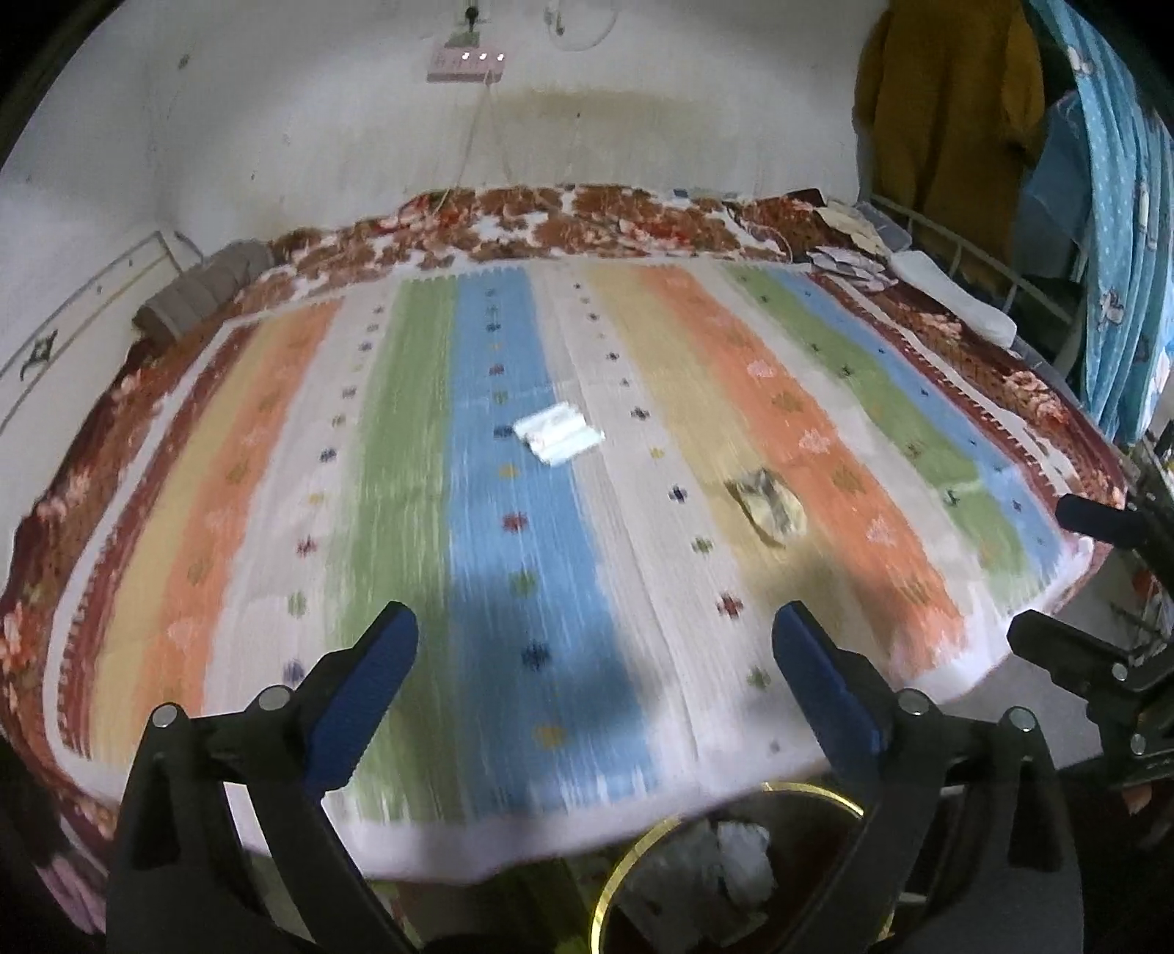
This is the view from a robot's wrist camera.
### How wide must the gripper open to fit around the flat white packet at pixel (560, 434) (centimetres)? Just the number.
6.4

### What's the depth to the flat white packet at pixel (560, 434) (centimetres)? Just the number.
43.4

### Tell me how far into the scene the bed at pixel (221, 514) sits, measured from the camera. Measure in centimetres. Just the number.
35.3

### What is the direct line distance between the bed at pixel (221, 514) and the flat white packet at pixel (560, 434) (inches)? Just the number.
14.8

